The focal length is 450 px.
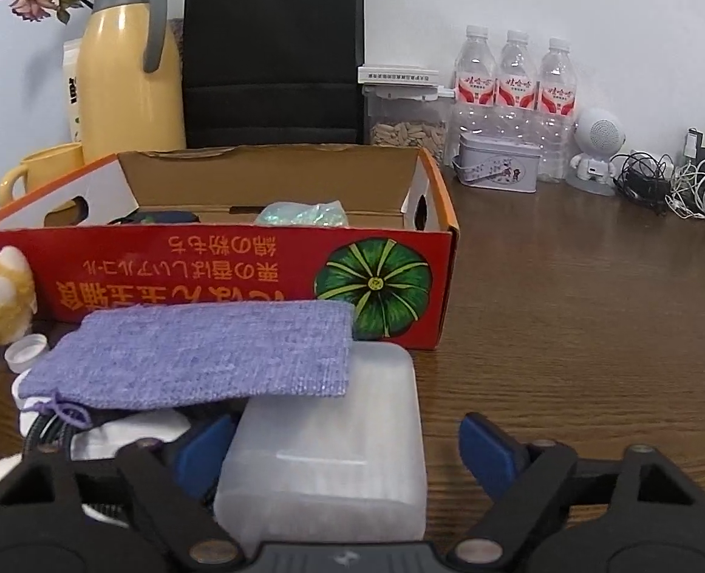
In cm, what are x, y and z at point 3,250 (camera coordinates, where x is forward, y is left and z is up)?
(21.5, 21.2, 2.5)

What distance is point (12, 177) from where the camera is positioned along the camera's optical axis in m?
0.434

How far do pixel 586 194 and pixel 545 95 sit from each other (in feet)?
0.514

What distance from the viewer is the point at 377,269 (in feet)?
0.729

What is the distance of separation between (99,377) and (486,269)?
0.931ft

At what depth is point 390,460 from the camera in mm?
127

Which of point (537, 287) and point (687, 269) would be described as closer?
point (537, 287)

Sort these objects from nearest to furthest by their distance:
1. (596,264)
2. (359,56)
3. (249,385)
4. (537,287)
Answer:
(249,385) < (537,287) < (596,264) < (359,56)

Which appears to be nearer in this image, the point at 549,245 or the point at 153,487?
the point at 153,487

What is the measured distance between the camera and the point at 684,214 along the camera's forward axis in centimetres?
56.1

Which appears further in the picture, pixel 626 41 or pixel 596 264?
pixel 626 41

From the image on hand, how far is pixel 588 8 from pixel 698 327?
0.549m

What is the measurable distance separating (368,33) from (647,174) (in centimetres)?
47.8

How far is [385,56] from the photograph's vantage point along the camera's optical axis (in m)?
0.630

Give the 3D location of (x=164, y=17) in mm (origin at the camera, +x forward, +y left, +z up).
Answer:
(404, 205, 299)

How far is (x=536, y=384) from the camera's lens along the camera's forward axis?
22.1 centimetres

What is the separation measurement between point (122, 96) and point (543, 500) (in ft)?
1.805

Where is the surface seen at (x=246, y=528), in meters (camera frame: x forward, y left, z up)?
(0.114, 0.031, -0.069)

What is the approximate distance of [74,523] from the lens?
0.174 ft

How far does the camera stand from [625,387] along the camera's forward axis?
21.7 centimetres

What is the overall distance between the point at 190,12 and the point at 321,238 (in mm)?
528

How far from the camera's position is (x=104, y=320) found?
0.200 metres

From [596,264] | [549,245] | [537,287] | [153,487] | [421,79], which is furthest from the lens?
[421,79]
